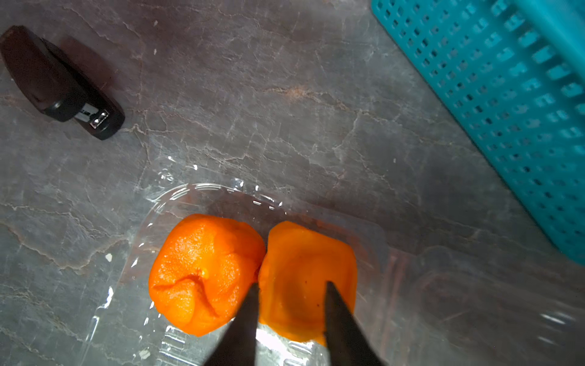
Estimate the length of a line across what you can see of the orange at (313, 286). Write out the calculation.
Physical span: about 5.7 cm
Edge pixels: (259, 273), (355, 297)
Apparent span = sqrt((355 - 259)^2 + (297 - 273)^2) = 99 px
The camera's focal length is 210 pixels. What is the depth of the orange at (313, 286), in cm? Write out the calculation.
Depth = focal length * physical span / apparent span = 210 * 5.7 / 99 = 12.1 cm
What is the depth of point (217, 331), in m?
0.17
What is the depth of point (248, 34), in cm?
20.4
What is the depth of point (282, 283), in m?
0.11
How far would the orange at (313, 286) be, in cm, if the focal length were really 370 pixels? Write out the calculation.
Depth = focal length * physical span / apparent span = 370 * 5.7 / 99 = 21.3 cm
